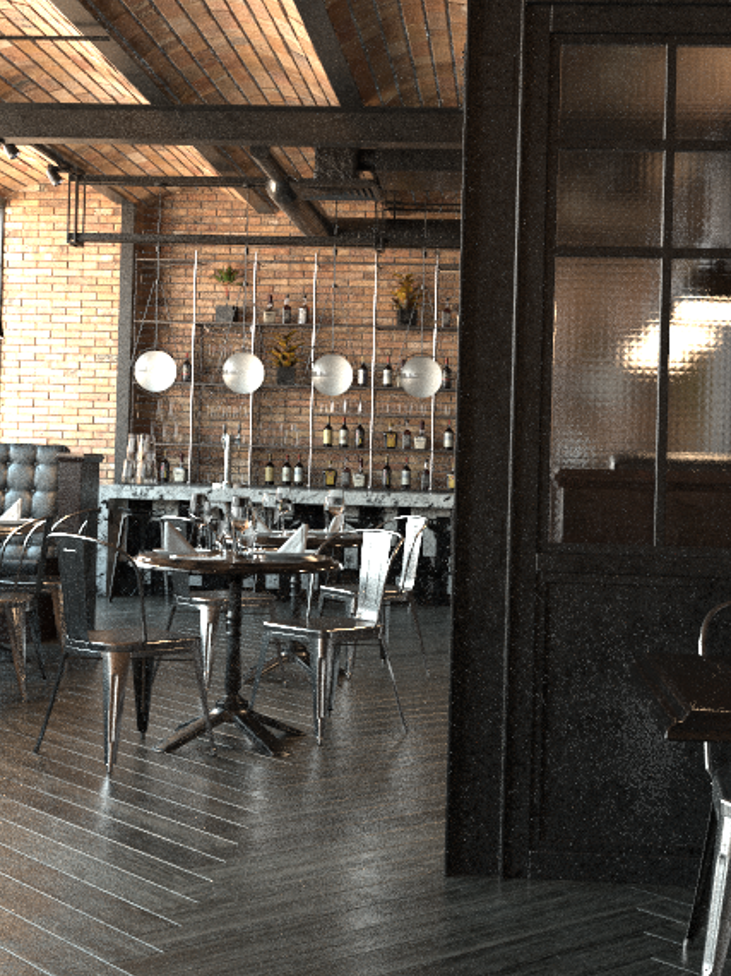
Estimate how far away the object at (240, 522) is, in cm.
601.4
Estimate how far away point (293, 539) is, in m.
6.182
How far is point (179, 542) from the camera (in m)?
6.046
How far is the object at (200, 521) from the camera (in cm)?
630.5
